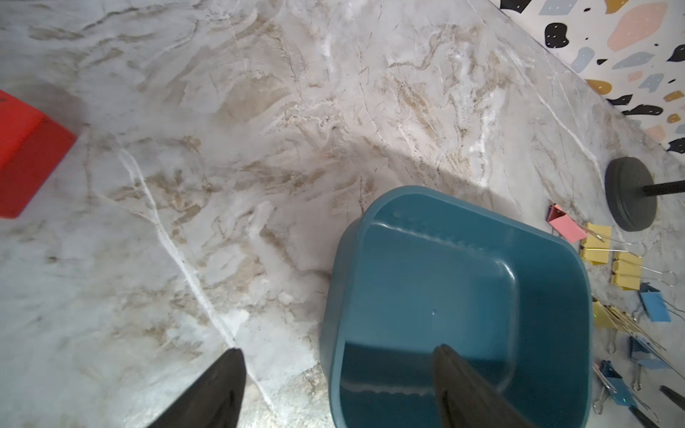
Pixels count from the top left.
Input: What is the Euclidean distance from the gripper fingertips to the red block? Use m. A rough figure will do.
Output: 0.20 m
